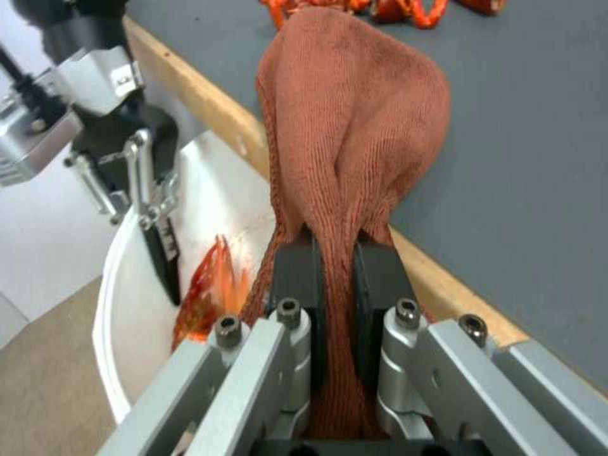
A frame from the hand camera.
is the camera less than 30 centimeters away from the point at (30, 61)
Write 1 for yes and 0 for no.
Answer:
0
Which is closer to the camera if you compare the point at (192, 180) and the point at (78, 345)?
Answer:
the point at (192, 180)
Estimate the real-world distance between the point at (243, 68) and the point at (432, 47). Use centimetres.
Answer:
about 14.0 centimeters
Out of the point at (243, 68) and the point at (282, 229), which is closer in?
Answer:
the point at (282, 229)
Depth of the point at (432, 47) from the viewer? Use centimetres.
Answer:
about 22.9 centimeters
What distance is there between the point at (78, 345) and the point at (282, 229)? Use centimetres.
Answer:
about 104.3 centimeters
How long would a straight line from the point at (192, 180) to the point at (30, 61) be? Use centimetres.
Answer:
about 71.2 centimeters
